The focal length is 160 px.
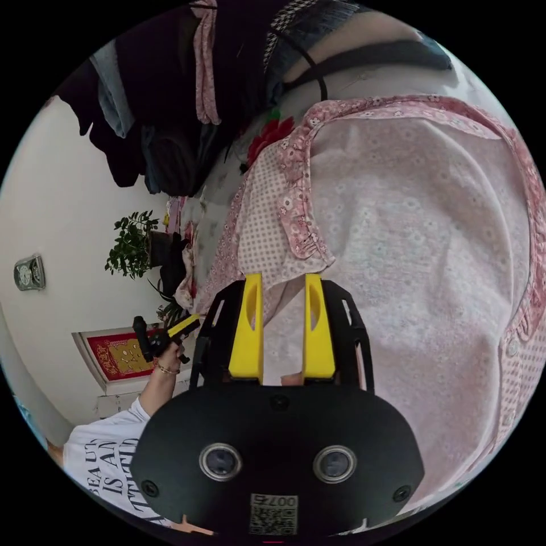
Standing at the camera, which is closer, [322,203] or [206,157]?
[322,203]

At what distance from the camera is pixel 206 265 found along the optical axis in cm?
43.2

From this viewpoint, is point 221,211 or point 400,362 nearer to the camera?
point 400,362

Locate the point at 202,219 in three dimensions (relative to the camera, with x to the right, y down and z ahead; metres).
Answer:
(-0.229, -0.187, 0.466)

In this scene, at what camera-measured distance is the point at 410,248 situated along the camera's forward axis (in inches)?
3.61

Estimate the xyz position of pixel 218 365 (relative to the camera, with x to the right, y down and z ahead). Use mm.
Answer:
(-24, 38, 60)

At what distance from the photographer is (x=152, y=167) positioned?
0.999 feet

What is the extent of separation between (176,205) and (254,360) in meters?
1.080

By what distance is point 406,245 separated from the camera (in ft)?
0.309

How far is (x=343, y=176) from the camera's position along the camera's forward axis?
5.10 inches

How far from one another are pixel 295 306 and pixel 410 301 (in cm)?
12.3

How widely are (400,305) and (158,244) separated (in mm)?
975

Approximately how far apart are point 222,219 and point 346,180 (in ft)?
0.999

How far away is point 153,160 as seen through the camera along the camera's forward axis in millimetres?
280

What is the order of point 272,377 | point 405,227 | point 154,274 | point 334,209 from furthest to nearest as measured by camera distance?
1. point 154,274
2. point 272,377
3. point 334,209
4. point 405,227

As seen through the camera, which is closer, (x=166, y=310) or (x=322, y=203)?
(x=322, y=203)

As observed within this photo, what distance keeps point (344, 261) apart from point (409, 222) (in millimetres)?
66

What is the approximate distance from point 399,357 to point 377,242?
96 mm

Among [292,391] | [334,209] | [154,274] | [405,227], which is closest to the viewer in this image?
[292,391]

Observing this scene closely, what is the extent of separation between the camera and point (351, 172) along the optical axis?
0.123 m

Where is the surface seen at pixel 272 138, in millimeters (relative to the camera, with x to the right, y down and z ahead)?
(-2, -247, 220)

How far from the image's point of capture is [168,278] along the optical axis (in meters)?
0.584

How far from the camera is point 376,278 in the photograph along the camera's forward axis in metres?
0.115
